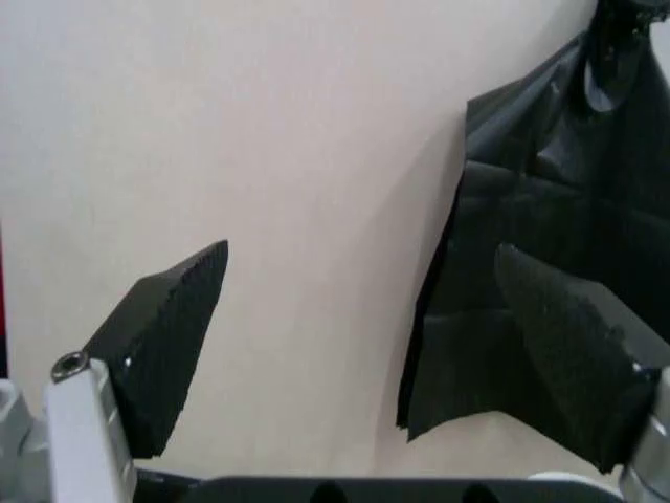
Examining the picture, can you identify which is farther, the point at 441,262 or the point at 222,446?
the point at 222,446

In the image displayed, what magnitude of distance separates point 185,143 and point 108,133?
0.276ft

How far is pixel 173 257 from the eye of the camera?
406 mm

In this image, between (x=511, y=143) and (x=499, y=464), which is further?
(x=499, y=464)

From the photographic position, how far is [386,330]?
17.29 inches

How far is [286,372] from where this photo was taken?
448 mm

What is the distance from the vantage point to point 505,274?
11.9cm

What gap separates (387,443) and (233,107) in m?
0.39

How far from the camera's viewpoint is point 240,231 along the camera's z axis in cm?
40.1

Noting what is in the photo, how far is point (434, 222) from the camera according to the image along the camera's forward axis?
1.335 ft

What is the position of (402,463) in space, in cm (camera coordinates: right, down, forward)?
(10.2, 22.6, 49.2)

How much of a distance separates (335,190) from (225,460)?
326mm

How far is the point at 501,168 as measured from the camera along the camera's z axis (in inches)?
13.28

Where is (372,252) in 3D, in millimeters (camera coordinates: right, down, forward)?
(48, -3, 412)

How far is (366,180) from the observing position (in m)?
0.39

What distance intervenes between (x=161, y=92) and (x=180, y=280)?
1.077ft

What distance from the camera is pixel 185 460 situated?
47.9 centimetres

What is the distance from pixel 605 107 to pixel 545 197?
0.277ft

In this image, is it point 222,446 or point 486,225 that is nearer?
point 486,225

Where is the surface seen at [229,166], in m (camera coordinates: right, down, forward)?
(-0.116, -0.075, 0.382)

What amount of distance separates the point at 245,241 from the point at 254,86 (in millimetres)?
132
